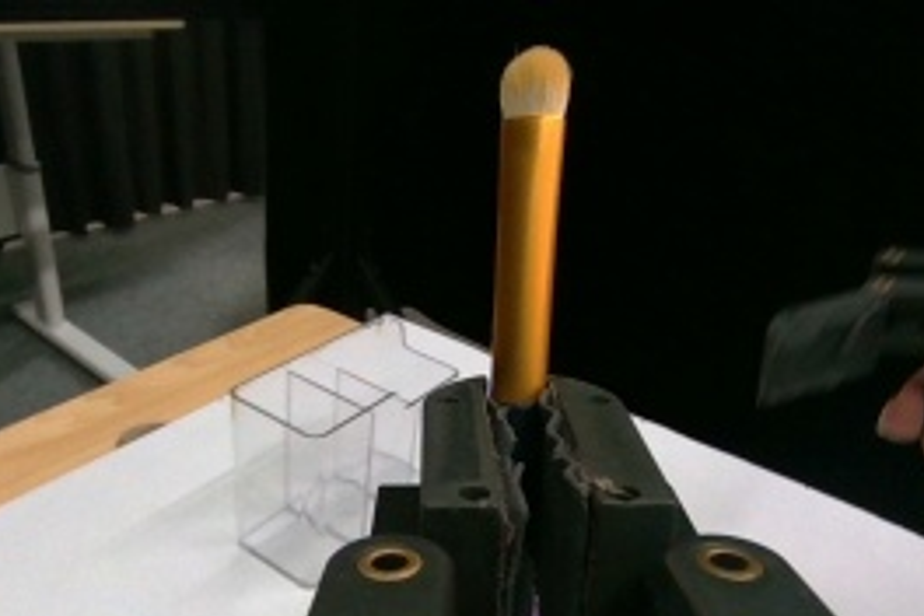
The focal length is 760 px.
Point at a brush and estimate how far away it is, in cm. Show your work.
Pixel: (533, 78)
Edges: (523, 405), (537, 48)
Size in the image = √((537 − 523)² + (405 − 48)²) = 357 px
True size ≈ 4.0 cm
Distance = focal length × true size ÷ size in the image = 760 × 4.0 ÷ 357 = 8.5 cm
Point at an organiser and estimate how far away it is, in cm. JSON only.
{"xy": [355, 404], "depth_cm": 39.2}
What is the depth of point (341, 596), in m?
0.067
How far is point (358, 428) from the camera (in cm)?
38.1
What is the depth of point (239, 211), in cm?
266.2
